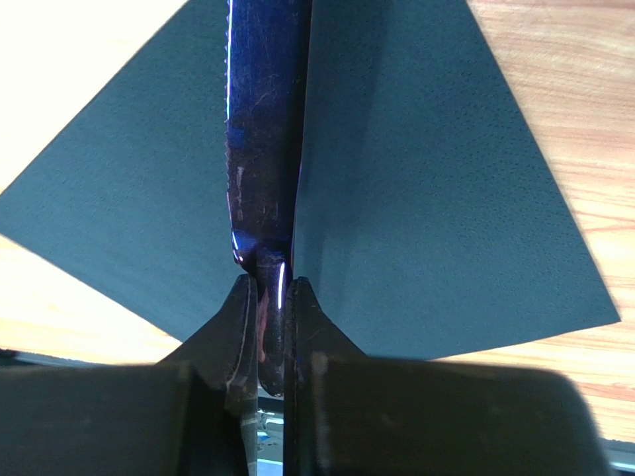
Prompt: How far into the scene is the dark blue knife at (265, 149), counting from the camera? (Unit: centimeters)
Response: 10.8

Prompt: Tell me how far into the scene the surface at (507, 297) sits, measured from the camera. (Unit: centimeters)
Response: 18.8

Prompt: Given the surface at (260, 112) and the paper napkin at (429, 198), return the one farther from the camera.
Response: paper napkin at (429, 198)

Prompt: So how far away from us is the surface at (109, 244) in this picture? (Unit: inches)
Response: 7.1

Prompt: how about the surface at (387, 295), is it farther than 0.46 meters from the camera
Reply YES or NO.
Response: NO

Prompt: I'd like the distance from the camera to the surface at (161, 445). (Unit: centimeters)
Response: 3.0

